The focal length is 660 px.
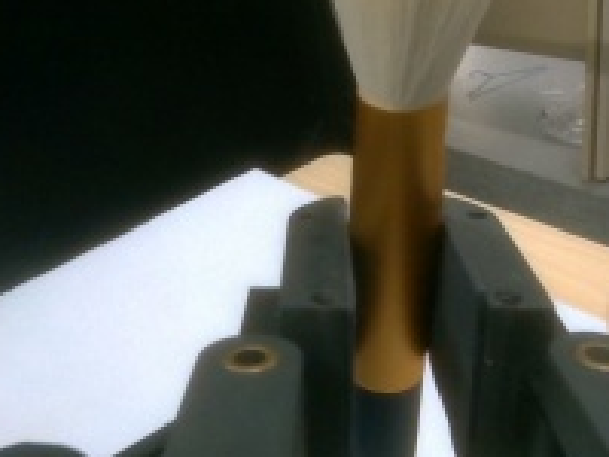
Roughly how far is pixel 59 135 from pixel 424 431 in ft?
1.711

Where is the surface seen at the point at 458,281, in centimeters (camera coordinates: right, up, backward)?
(2.0, -0.7, -8.5)

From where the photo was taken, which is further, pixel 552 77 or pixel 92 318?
pixel 552 77

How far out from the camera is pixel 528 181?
1.891 m

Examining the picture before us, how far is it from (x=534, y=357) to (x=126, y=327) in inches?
16.81

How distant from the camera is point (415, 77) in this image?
84mm

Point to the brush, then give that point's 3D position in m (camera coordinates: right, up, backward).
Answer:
[397, 193], at (0.013, 0.005, -0.090)

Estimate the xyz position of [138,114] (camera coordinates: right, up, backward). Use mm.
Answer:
(-191, 133, -769)

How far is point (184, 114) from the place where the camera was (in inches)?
32.12

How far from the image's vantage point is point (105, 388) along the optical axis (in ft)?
1.385

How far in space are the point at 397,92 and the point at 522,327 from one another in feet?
0.108

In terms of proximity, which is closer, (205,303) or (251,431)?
(251,431)

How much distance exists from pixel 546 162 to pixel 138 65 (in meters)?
1.499

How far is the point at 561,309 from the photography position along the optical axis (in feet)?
1.348

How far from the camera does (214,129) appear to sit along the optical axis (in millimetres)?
855

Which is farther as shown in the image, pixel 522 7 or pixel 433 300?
pixel 522 7

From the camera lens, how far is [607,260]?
476 mm

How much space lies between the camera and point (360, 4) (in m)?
0.081
